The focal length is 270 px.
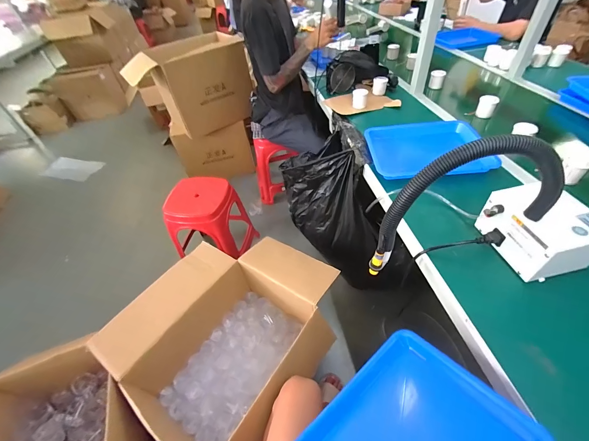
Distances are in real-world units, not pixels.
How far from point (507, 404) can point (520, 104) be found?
128.1cm

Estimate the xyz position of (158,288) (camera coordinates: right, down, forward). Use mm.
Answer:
(-455, 230, 912)

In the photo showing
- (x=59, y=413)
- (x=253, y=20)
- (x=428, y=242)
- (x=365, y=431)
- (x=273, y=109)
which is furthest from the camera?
(x=273, y=109)

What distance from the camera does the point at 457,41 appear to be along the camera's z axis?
1.594m

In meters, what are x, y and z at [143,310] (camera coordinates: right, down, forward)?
(-0.491, 0.295, 0.881)

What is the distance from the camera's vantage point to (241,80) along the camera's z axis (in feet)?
5.389

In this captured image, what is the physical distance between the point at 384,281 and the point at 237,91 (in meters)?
1.388

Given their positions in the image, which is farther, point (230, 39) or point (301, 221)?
point (230, 39)

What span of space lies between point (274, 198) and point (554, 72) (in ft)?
4.837

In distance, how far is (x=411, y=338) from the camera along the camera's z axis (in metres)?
0.491

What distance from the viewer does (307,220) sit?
1.135m

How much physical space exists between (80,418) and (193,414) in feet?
1.045

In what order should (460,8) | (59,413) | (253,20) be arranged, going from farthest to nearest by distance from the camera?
1. (460,8)
2. (253,20)
3. (59,413)

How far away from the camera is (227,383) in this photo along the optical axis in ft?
3.032

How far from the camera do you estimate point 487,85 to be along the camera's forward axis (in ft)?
4.202

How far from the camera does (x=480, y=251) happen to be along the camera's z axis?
0.568 metres

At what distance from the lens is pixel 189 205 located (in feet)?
3.970

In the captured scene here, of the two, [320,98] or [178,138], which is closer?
[320,98]

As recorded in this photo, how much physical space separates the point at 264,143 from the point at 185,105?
47.3cm

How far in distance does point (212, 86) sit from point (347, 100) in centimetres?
82.3

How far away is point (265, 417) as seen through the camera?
27.12 inches

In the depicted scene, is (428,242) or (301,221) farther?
(301,221)

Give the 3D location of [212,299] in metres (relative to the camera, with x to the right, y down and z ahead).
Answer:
(-0.292, 0.285, 0.961)
